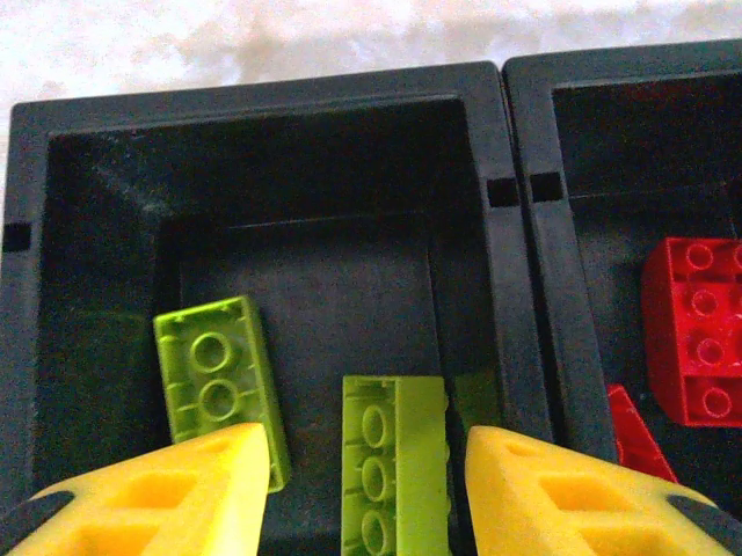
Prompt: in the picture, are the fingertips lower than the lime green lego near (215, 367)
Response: yes

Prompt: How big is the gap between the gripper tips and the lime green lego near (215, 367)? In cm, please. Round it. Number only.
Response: 8

